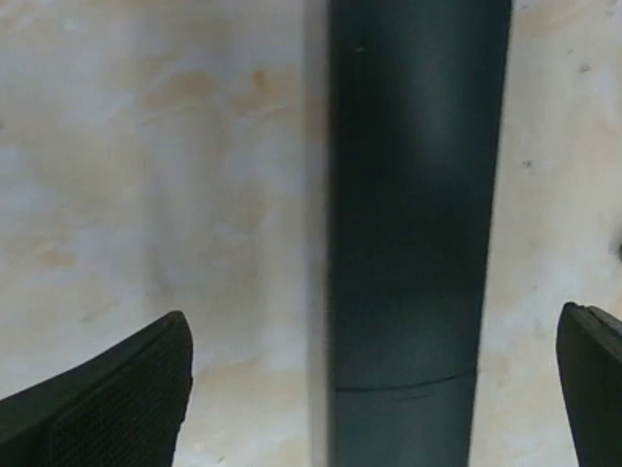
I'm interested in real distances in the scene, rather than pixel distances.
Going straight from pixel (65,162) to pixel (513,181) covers 102 mm.
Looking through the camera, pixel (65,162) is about 145 mm away.
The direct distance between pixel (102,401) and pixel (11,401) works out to 12 mm.
